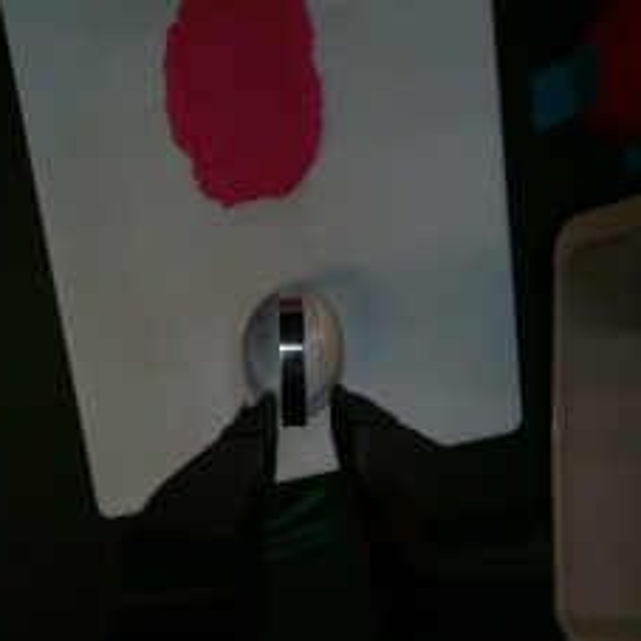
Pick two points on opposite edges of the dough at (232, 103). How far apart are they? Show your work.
Actual size: about 8.7 cm
Opposite edges: (165, 103), (320, 103)
Size in pixels = 320 - 165 = 155 px
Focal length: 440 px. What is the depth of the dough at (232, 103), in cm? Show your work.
Depth = focal length * actual size / size in pixels = 440 * 8.7 / 155 = 24.7 cm
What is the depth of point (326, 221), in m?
0.254
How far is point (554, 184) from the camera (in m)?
0.249
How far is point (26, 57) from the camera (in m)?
0.247
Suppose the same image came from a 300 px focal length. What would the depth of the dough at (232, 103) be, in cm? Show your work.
Depth = focal length * actual size / size in pixels = 300 * 8.7 / 155 = 16.8 cm
